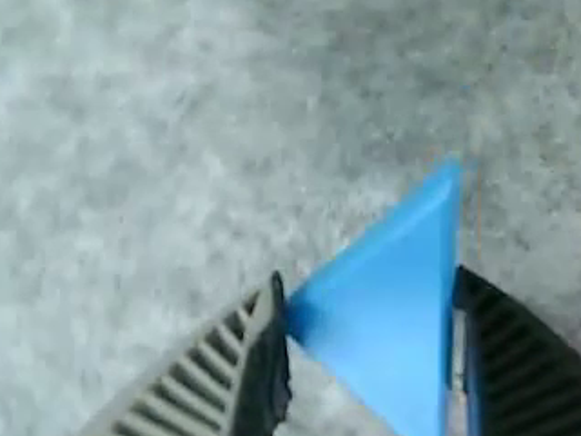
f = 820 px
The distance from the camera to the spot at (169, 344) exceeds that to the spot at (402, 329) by 4.3 cm.
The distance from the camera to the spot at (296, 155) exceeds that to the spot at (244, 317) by 2.3 cm.
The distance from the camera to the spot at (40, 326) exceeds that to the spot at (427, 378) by 4.2 cm.
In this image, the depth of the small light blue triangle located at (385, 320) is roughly 11.7 cm.
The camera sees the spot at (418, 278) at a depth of 11.3 cm.
